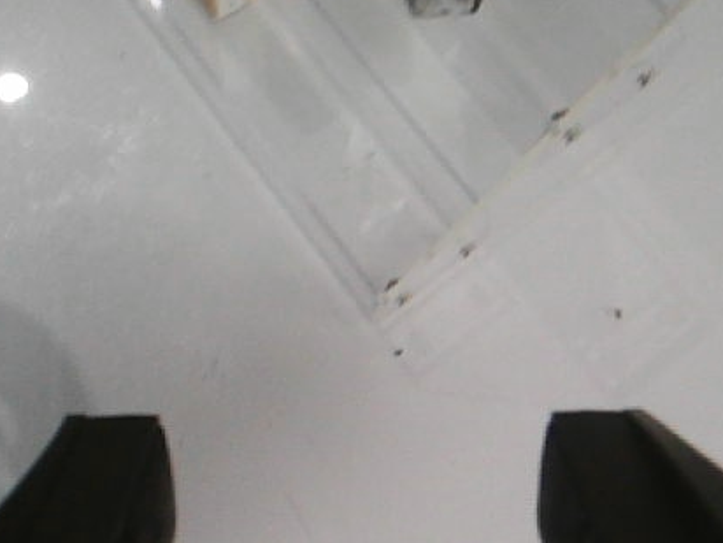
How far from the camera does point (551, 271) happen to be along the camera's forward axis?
1.138ft

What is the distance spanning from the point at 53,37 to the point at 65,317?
0.397 feet

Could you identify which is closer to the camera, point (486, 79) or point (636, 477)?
point (636, 477)

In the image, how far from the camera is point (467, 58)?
372 mm

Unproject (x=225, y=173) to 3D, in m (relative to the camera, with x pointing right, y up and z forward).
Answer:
(-0.055, 0.040, 0.347)

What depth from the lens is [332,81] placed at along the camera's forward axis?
36.3cm

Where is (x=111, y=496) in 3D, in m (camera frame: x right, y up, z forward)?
(-0.027, -0.024, 0.095)

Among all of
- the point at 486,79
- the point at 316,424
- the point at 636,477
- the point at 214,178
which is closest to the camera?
the point at 636,477

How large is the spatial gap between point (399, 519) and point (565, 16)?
226 mm

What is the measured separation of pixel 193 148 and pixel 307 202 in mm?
52

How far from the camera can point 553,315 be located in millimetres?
342

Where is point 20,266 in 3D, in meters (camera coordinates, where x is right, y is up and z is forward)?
(-0.131, 0.002, 0.330)

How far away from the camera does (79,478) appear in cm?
9.8

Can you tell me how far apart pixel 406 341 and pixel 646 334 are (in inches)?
3.72

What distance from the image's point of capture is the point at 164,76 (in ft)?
1.172

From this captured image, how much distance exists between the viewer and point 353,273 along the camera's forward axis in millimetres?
340

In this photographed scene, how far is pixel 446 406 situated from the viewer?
0.328 m

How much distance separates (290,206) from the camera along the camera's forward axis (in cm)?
34.6

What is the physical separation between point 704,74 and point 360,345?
0.193 m

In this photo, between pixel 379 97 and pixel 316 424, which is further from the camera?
pixel 379 97

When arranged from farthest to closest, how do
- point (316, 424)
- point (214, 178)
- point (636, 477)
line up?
point (214, 178)
point (316, 424)
point (636, 477)

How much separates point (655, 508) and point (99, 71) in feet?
1.036

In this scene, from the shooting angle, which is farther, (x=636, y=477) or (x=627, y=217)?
(x=627, y=217)
